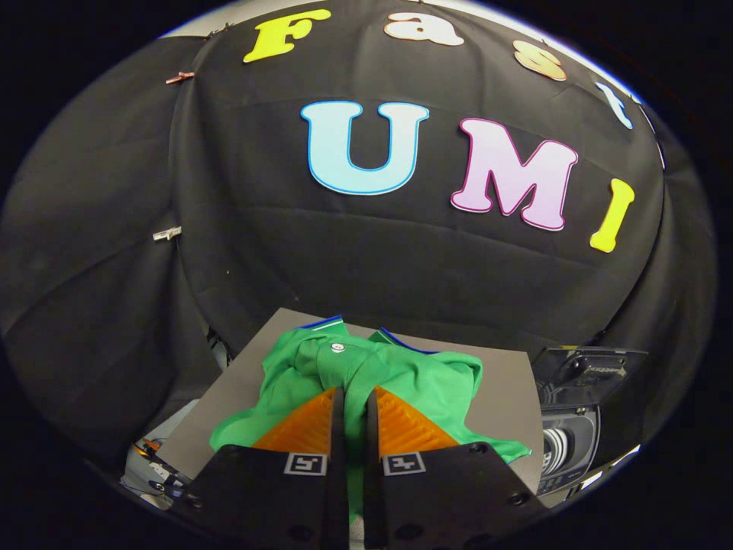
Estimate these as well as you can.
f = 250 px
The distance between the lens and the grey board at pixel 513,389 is 9.7 inches.
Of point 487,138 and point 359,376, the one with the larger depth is point 487,138.
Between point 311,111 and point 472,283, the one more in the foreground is point 311,111.
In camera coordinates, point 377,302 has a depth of 32.3 inches.
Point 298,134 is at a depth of 22.5 inches.
